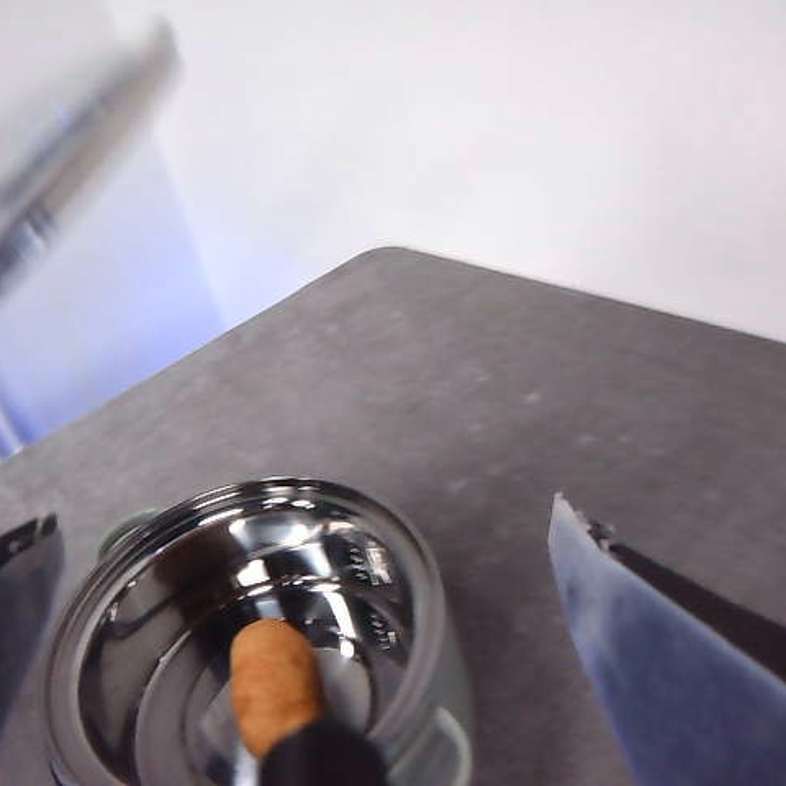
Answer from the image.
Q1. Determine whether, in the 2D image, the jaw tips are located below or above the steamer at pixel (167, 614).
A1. above

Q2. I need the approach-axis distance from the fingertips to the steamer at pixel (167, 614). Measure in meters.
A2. 0.310

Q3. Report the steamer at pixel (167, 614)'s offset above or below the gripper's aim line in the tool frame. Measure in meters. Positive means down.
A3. 0.261

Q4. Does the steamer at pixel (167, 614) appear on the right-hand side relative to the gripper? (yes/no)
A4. no

